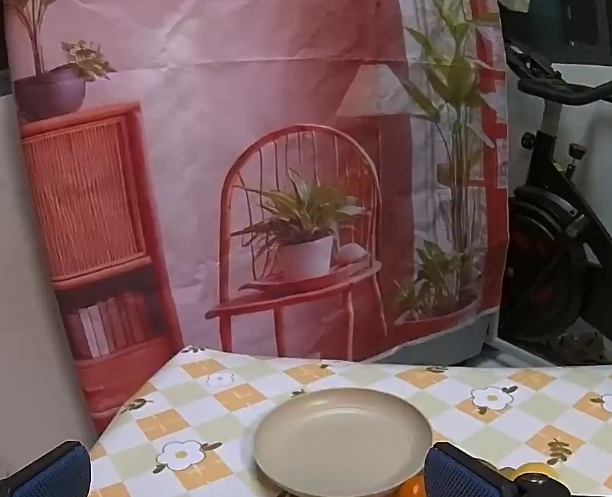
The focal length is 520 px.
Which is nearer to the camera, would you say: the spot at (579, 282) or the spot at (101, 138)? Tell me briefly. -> That's the spot at (101, 138).
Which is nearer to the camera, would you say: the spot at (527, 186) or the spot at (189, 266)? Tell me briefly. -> That's the spot at (189, 266).
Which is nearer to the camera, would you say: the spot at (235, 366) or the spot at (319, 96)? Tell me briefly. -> That's the spot at (235, 366).
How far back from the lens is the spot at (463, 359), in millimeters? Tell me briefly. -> That's 1602 millimetres.
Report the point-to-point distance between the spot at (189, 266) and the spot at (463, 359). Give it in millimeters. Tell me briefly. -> Approximately 1003 millimetres.
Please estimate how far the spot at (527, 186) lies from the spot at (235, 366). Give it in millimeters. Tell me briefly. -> It comes to 1174 millimetres.
